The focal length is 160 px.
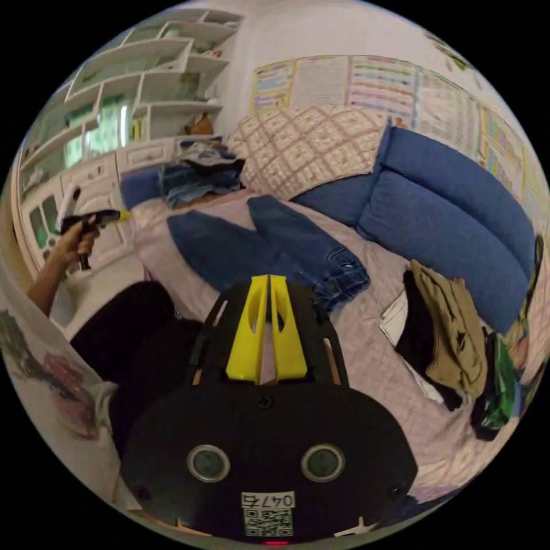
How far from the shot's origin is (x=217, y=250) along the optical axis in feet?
2.208

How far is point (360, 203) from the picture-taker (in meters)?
0.963

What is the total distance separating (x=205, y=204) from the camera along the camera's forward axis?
116.5 cm

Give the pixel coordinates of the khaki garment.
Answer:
[450,332]

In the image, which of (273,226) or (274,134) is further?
(274,134)

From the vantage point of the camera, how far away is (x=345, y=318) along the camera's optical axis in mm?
500

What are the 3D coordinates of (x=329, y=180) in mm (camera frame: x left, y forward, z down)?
(-367, 956, -680)

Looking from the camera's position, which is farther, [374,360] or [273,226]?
[273,226]

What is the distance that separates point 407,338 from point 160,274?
969mm

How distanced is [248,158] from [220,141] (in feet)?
1.069

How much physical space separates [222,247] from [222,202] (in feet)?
2.379

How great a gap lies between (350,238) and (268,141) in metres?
1.136

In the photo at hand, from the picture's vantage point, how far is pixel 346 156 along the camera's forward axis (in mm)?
845

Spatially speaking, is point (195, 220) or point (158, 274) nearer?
point (158, 274)

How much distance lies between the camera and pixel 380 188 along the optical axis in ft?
2.774

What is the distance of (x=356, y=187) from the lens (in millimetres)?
916

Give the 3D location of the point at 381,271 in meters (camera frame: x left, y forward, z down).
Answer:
(-0.544, 0.730, -0.041)

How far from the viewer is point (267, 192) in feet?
4.281
